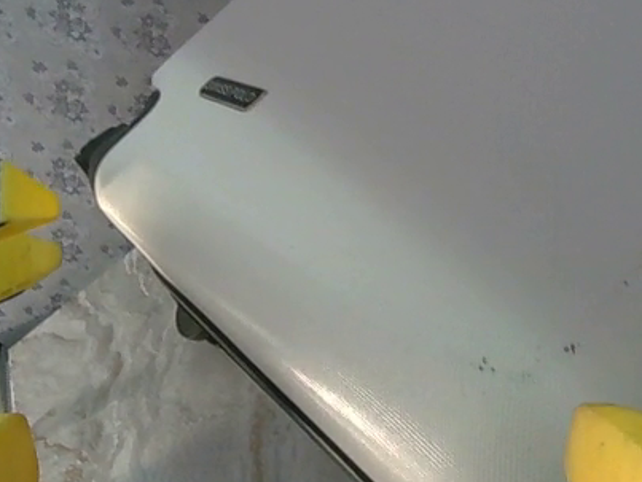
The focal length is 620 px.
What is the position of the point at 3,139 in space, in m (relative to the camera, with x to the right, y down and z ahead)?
(-0.335, -0.108, 0.636)

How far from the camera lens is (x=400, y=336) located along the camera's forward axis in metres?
0.181

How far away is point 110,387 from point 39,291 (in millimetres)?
237

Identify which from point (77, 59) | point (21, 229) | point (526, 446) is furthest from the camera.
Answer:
point (77, 59)

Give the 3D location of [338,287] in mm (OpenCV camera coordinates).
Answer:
(5, 15, 203)

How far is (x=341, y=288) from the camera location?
20.2cm

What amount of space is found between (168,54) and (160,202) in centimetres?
44.0

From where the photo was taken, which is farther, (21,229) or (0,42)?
(0,42)

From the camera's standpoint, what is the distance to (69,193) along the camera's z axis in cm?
69.4

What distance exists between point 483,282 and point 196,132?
178 millimetres

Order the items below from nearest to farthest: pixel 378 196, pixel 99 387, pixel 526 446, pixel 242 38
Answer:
pixel 526 446
pixel 378 196
pixel 242 38
pixel 99 387

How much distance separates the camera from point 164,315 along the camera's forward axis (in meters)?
0.593

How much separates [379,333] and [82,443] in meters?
0.435

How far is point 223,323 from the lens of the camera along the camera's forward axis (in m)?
0.245

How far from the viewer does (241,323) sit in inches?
9.15

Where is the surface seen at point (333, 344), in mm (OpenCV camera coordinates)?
(4, 32, 196)

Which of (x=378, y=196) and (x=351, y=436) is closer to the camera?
(x=351, y=436)

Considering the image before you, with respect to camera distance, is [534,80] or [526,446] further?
[534,80]

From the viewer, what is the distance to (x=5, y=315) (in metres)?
0.727

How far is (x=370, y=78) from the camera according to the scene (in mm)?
264

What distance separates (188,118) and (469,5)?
0.483 feet

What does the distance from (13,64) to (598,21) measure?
57.5cm

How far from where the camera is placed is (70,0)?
608 mm
